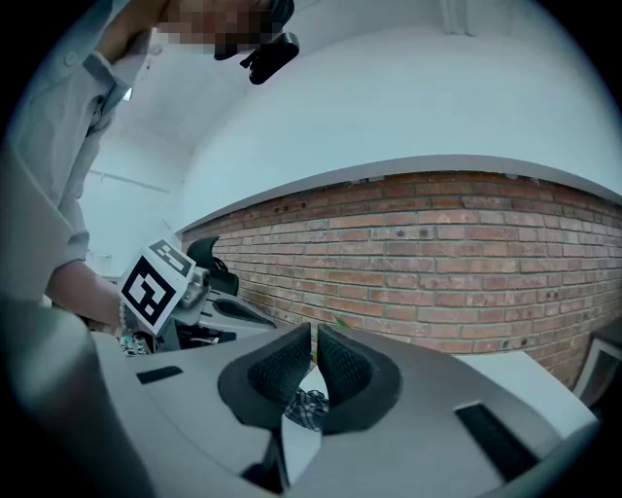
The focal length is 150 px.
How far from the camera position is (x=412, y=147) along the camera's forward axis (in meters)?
0.386

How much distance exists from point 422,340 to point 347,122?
3.123 ft

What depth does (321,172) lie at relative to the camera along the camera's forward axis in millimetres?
564

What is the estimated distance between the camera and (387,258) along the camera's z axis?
0.531 metres

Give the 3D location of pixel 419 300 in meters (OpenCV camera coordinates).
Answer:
(0.394, 0.187, 0.452)

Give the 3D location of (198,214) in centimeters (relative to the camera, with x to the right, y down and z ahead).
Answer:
(-119.9, -36.9, 130.7)

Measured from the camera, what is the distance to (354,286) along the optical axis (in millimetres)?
585

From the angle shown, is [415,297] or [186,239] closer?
[415,297]

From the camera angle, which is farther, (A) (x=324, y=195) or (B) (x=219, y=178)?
(B) (x=219, y=178)

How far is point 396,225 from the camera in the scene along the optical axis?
0.526 meters

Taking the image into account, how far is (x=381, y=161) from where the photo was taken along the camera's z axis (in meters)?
0.449

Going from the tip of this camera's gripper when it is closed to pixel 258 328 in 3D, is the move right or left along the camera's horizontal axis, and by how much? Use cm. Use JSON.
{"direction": "left", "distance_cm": 6.5}

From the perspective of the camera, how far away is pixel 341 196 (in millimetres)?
660

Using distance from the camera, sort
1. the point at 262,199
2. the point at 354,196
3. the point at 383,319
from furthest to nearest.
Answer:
1. the point at 262,199
2. the point at 354,196
3. the point at 383,319

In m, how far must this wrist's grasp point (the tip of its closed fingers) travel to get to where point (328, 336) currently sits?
0.027

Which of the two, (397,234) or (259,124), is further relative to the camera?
(259,124)

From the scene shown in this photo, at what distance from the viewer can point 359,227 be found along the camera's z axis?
60.3 centimetres

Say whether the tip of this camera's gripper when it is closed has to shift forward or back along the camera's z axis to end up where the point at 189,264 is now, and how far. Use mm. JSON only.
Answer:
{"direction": "forward", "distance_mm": 51}

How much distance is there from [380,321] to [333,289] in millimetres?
235

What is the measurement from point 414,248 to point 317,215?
45.8 centimetres

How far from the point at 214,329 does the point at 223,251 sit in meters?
1.265

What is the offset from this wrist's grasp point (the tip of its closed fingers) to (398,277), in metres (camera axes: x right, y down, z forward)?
(0.335, 0.054, 0.394)

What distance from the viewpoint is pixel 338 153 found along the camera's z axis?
0.530m

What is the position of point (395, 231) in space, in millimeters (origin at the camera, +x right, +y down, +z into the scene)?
(325, -71, 526)

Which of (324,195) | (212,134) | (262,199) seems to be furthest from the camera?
(212,134)

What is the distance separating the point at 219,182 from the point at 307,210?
3.128 feet

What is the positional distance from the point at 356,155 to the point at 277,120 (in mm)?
715
